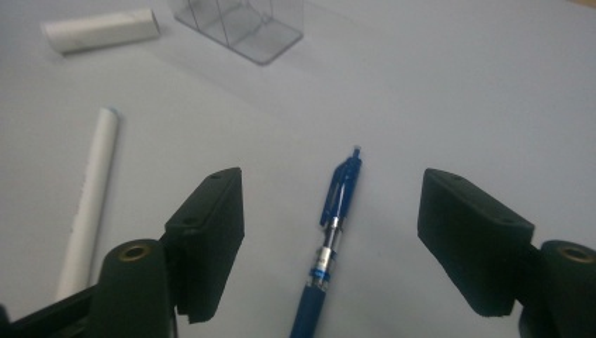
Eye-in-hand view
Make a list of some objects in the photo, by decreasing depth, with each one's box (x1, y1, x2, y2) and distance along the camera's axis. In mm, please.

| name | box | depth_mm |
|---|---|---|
| white cylinder | [42, 8, 159, 54] | 265 |
| blue pen | [291, 146, 361, 338] | 193 |
| white cylinder | [56, 108, 118, 300] | 161 |

